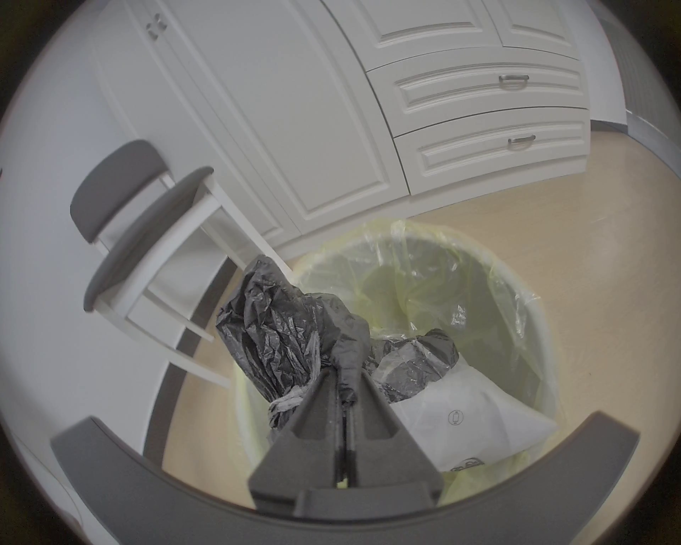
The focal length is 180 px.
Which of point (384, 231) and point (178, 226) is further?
point (178, 226)

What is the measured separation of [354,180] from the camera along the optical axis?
0.514m

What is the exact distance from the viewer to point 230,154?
1.496ft

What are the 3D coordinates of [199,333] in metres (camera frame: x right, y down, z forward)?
(-0.576, 0.246, 0.617)

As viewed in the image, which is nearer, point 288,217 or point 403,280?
point 403,280

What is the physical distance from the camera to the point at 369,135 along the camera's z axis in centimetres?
41.3

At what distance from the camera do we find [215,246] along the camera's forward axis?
0.896m

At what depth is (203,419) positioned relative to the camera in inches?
15.72

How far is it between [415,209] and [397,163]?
6.80 inches

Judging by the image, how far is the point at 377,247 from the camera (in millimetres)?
184

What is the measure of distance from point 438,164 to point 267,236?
64.6 centimetres

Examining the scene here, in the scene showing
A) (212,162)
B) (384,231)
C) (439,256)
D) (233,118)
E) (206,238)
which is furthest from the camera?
(206,238)

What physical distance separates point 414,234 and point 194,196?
0.424 metres

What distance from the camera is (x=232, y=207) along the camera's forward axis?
36.8cm

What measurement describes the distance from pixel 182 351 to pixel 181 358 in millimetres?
505

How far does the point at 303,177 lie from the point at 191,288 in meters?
0.749

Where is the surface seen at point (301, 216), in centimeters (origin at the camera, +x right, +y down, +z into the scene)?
(-13.5, -19.6, 61.7)

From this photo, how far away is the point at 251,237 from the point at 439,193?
1.858 feet

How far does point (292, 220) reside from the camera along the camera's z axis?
631 millimetres

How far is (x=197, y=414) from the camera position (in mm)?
420

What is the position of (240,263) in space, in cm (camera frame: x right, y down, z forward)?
(-46.0, -4.5, 78.2)

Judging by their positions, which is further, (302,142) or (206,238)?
(206,238)

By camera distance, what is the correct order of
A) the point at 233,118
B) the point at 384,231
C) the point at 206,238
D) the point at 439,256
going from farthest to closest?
the point at 206,238
the point at 233,118
the point at 384,231
the point at 439,256
